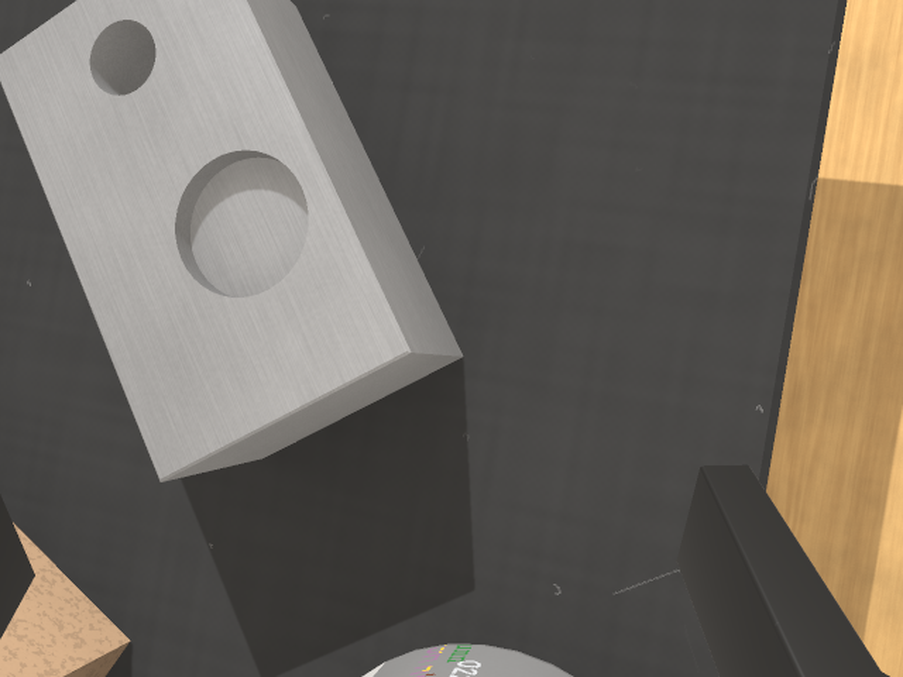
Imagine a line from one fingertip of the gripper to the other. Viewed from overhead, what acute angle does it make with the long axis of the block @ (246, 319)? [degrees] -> 65°
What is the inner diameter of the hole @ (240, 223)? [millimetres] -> 27 mm
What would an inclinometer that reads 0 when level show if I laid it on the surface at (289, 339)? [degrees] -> 0°
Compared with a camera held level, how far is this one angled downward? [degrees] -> 75°
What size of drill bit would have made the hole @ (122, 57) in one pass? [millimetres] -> 15 mm
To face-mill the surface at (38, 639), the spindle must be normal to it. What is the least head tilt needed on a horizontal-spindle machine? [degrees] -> 0°
